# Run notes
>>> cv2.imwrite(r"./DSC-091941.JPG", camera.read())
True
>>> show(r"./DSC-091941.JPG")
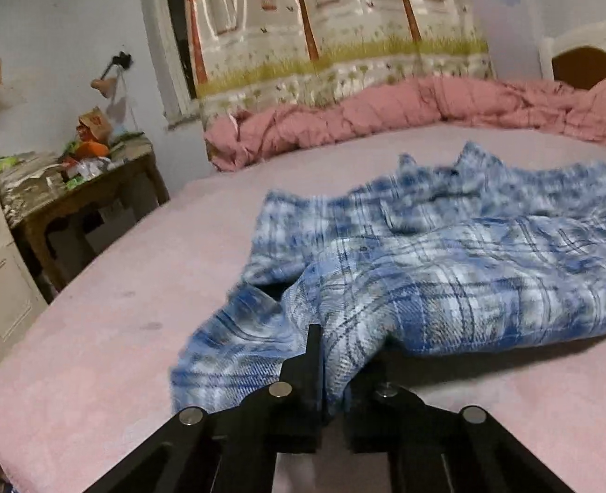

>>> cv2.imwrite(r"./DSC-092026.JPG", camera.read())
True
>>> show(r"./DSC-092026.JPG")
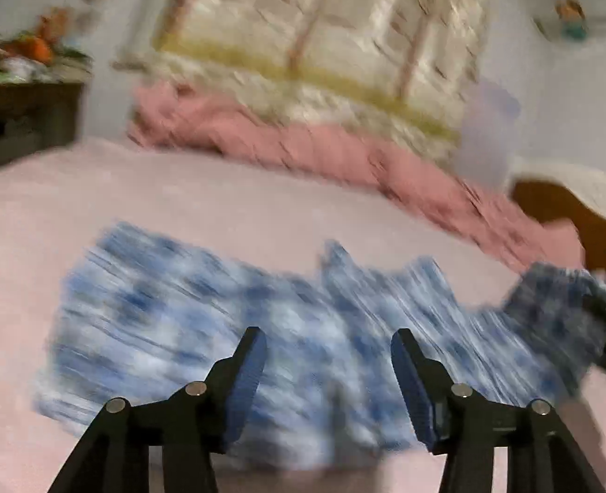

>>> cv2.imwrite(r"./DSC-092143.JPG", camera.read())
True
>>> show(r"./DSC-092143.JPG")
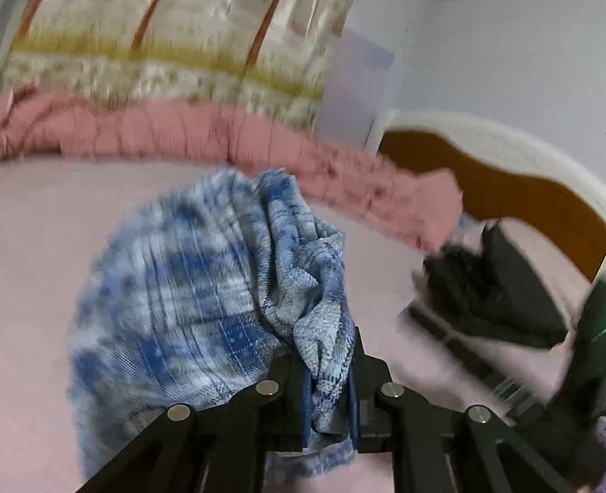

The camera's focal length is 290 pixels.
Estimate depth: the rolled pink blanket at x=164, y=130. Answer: The camera is separated from the rolled pink blanket at x=164, y=130 by 30.3 inches.
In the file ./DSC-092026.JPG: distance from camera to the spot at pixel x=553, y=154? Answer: The camera is separated from the spot at pixel x=553, y=154 by 42.0 inches.
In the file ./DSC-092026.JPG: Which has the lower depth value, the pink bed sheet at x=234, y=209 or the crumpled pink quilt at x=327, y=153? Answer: In the comparison between the pink bed sheet at x=234, y=209 and the crumpled pink quilt at x=327, y=153, the closer to the camera is the pink bed sheet.
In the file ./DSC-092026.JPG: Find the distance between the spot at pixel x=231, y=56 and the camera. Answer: The scene depth at the spot at pixel x=231, y=56 is 38.6 inches.
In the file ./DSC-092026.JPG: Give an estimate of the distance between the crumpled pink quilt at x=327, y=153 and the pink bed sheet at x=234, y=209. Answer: The estimated distance from the pink bed sheet at x=234, y=209 to the crumpled pink quilt at x=327, y=153 is 22.3 inches.
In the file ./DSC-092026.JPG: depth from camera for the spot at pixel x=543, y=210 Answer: From where the picture was taken, the spot at pixel x=543, y=210 is about 41.9 inches away.
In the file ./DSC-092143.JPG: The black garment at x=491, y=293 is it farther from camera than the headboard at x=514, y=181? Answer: no
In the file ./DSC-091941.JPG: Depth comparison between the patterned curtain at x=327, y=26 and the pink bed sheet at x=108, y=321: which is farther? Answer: Of the patterned curtain at x=327, y=26 and the pink bed sheet at x=108, y=321, the one with the larger depth is the patterned curtain.
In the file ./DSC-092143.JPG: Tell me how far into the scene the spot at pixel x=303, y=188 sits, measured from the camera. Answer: In camera coordinates, the spot at pixel x=303, y=188 has a depth of 32.8 inches.
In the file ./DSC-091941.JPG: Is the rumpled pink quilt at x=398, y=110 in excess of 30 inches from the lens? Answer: yes
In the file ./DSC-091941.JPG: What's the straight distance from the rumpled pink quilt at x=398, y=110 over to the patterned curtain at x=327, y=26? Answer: The segment joining the rumpled pink quilt at x=398, y=110 and the patterned curtain at x=327, y=26 has a length of 22.7 inches.
